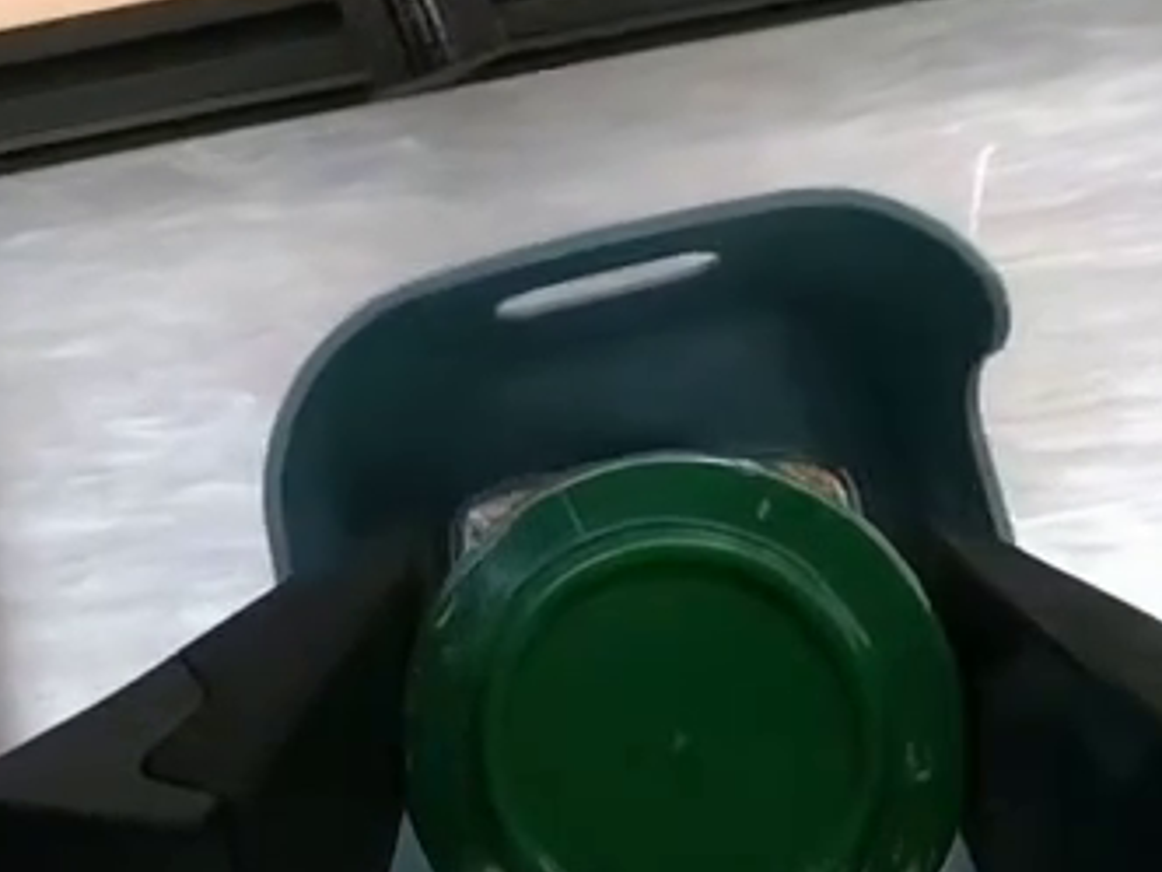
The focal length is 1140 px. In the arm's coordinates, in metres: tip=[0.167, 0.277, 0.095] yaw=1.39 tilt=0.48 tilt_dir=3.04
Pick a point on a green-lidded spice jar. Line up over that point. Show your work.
Green-lidded spice jar: pixel (680, 733)
Spot straight below the gripper: (679, 572)
Gap right in the image ≈ -0.001 m
Gap up in the image ≈ -0.011 m
Image right, in the arm's axes = (cos(yaw), sin(yaw)) = (cos(1.39), sin(1.39)) = (0.180, 0.984)
Image up, in the arm's axes = (-sin(yaw), cos(yaw)) = (-0.984, 0.180)
Move = gap right * image right + gap up * image up = -0.001 * (0.180, 0.984) + (-0.011) * (-0.984, 0.180) = (0.011, -0.003) m
Target = tip + move = (0.167, 0.277) + (0.011, -0.003) = (0.178, 0.274) m
Distance to move = sqrt(0.011^2 + (-0.003)^2) = 0.011 m
Lined up to begin with (within 0.02 m)? 0.011 < 0.02, so yes
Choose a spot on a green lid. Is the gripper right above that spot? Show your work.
Green lid: pixel (463, 607)
Spot straight below the gripper: (679, 572)
Gap right in the image ≈ -0.017 m
Gap up in the image ≈ -0.002 m
Image right, in the arm's axes = (cos(yaw), sin(yaw)) = (cos(1.39), sin(1.39)) = (0.180, 0.984)
Image up, in the arm's axes = (-sin(yaw), cos(yaw)) = (-0.984, 0.180)
Move = gap right * image right + gap up * image up = -0.017 * (0.180, 0.984) + (-0.002) * (-0.984, 0.180) = (-0.001, -0.017) m
Target = tip + move = (0.167, 0.277) + (-0.001, -0.017) = (0.166, 0.260) m
Distance to move = sqrt((-0.001)^2 + (-0.017)^2) = 0.017 m
Lined up (within 0.02 m)? 0.017 < 0.02, so yes
